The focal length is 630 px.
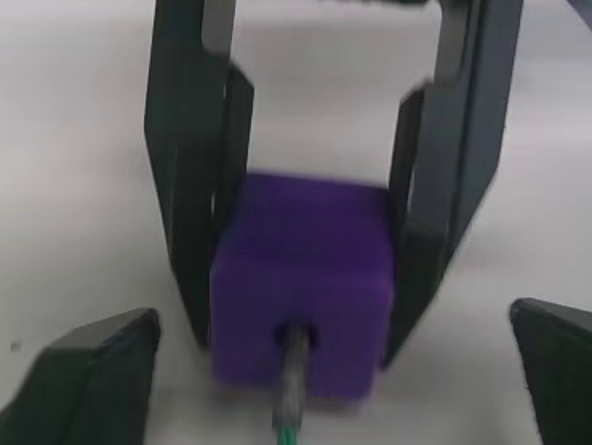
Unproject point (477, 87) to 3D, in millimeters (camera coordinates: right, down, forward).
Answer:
(29, -21, 101)

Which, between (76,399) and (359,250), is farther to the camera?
(359,250)

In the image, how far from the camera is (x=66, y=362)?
0.069 m

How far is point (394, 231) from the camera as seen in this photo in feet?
0.341

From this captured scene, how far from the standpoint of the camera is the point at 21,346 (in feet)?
0.394

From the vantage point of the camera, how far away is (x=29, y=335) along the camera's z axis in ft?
0.402

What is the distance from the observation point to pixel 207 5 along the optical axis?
108mm

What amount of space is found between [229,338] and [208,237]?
18 mm

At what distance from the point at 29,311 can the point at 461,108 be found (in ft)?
0.304

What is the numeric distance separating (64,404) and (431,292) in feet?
0.204

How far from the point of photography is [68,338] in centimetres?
7.7

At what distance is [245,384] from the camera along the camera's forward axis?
104 mm

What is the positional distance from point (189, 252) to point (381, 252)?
32 millimetres

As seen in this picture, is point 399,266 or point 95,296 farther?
point 95,296

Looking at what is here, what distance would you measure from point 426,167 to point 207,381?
54 millimetres

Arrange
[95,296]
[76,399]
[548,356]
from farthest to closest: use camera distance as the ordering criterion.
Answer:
[95,296] → [548,356] → [76,399]

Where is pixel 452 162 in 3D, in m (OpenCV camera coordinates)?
(0.024, -0.009, 0.101)

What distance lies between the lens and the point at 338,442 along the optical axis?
10.6cm

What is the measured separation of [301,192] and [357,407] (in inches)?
1.55

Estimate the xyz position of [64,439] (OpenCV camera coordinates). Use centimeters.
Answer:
(-2.2, 2.1, 5.8)

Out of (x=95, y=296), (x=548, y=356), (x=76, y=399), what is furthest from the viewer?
(x=95, y=296)

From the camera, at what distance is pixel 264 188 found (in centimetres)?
11.1
